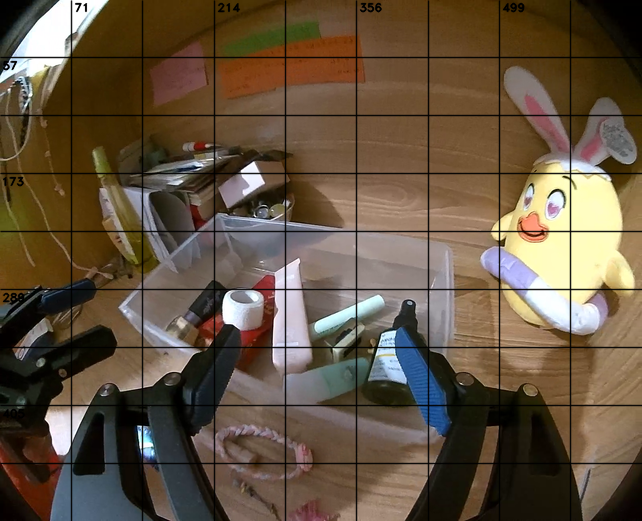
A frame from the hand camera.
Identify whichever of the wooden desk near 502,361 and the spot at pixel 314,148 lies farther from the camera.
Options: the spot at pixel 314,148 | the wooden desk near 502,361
the spot at pixel 314,148
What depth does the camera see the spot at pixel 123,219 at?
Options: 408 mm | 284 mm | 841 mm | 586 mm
284 mm
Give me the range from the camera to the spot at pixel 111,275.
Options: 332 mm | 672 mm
332 mm
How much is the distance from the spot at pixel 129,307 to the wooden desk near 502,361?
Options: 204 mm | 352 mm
352 mm
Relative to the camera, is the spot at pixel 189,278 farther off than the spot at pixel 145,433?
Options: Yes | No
Yes
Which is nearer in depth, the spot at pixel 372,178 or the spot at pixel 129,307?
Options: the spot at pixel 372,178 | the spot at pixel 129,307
the spot at pixel 129,307
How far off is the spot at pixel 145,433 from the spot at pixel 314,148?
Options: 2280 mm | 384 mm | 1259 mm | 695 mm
384 mm
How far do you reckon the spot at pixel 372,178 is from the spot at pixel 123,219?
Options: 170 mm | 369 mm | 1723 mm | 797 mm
369 mm
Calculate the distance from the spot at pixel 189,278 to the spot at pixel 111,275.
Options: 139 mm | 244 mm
244 mm
